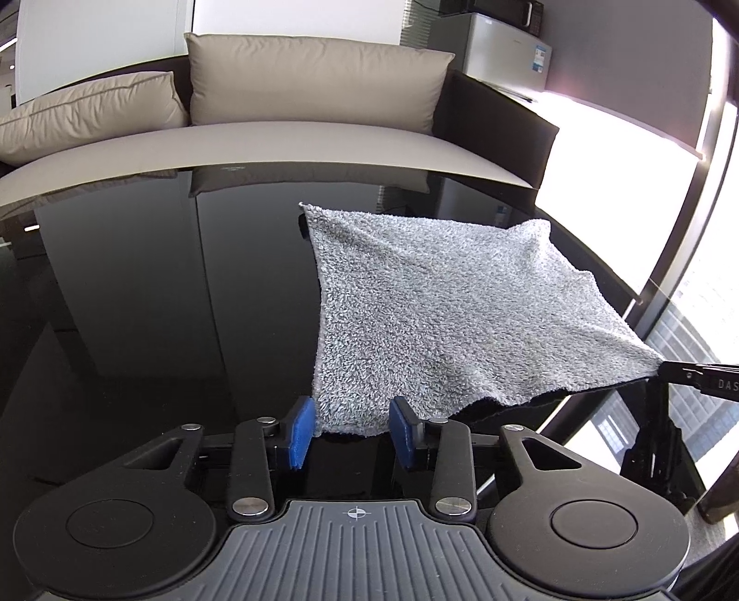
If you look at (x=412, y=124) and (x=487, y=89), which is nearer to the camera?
(x=487, y=89)

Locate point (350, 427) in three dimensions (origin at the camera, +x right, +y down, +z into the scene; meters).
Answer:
(-0.002, 0.052, 0.172)

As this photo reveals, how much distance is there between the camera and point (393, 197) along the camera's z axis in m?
0.432

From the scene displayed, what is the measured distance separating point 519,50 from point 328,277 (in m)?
1.673

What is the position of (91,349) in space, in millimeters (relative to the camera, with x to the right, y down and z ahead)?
(-186, 16, 194)

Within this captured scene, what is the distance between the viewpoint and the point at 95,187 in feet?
1.416

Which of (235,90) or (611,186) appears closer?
(235,90)

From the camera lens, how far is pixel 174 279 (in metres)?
0.260

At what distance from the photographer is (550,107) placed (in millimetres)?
1258

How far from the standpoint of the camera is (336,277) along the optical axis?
0.890 feet

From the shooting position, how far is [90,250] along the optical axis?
0.289 meters

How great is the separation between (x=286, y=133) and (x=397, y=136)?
35.5 centimetres

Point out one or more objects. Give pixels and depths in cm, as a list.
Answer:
- grey towel (453, 305): 25.7 cm
- black table (139, 301): 23.5 cm

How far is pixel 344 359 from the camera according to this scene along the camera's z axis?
0.208 m

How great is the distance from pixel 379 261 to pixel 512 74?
62.52 inches

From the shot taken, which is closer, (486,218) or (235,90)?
(486,218)

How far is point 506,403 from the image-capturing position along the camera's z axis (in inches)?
7.53

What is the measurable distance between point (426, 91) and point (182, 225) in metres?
1.158
